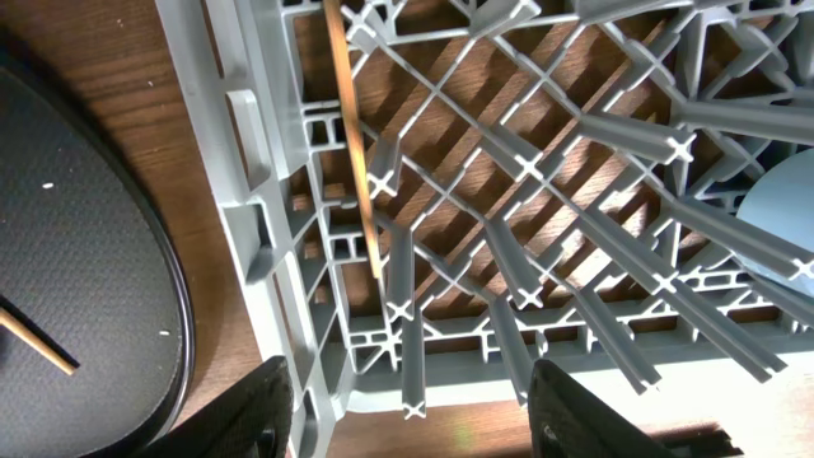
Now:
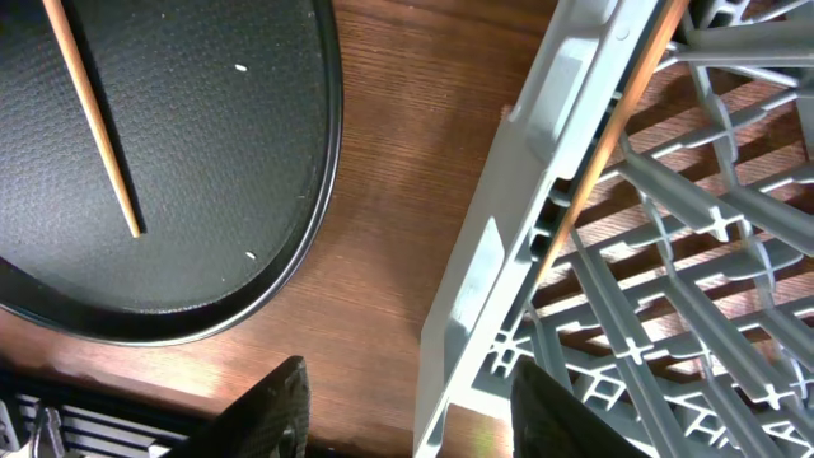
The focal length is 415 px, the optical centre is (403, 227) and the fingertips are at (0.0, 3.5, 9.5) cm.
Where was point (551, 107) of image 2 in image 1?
[254, 144]
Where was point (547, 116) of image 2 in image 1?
[255, 153]
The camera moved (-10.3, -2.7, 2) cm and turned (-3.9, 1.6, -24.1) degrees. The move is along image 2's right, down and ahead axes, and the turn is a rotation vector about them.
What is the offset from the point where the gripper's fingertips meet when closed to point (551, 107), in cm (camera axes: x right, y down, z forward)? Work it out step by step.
In image 1: (254, 144)
Lens distortion: small
Corrected for the turn = (254, 144) rotated by (3.9, -1.6, 24.1) degrees = (292, 56)
Shift in x = 292 - 551 = -259 px
Pixels from centre = 292 - 403 = -111 px
Depth = (focal length * move right - pixels from centre * move ahead) / shift = (415 * (-10.3) - (-111) * 2) / (-259) = (-4274.5 - (-222)) / (-259) = -4052.5 / (-259) = 15.6 cm
Right of the camera = (x - centre x) * depth / focal length = (551 - 403) * 15.6 / 415 = 5.6 cm
Down from the camera = (y - centre y) * depth / focal length = (107 - 227) * 15.6 / 415 = -4.5 cm
Offset = (right, down, depth) - fingertips = (5.6, -4.5, 15.6) - (0.0, 3.5, 9.5) = (5.6, -8.0, 6.1) cm
Between the fingers? no
